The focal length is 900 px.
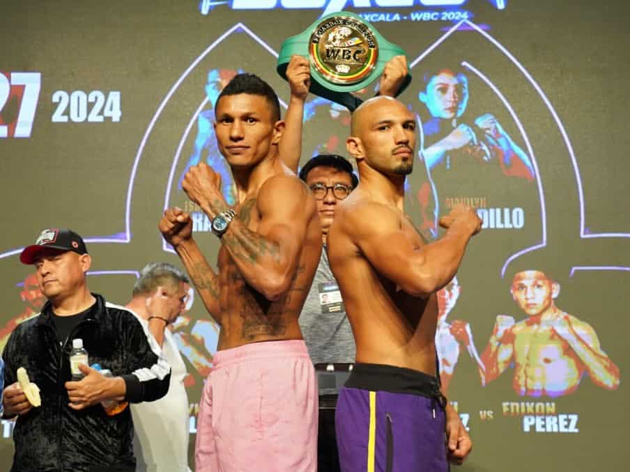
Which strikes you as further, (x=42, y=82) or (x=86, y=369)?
(x=42, y=82)

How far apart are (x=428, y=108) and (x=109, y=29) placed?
2.00 meters

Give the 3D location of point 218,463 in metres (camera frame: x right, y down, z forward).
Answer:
(-0.27, 0.65, 2.56)

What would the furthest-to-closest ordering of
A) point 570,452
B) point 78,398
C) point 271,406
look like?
point 570,452 → point 78,398 → point 271,406

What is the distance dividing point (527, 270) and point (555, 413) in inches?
32.5

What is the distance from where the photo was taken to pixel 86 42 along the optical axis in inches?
216

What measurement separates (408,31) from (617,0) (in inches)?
50.0

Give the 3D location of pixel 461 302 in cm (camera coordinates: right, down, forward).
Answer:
(84, 38, 523)

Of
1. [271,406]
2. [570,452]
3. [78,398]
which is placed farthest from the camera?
[570,452]

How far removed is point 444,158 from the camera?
5.31 metres

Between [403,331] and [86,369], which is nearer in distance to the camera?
[403,331]

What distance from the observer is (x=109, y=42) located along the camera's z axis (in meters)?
5.48

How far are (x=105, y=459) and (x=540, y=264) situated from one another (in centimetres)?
295

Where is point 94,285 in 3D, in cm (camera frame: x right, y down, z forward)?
(-131, 30, 534)

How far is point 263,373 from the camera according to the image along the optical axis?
250 centimetres

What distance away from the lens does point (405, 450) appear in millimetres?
2459

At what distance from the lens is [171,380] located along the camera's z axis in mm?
4417

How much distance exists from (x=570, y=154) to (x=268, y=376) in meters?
3.39

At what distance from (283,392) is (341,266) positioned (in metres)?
0.41

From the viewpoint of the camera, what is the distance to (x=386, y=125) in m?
2.74

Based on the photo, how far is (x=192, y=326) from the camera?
528 centimetres

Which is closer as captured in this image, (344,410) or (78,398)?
(344,410)

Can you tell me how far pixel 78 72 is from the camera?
545 cm
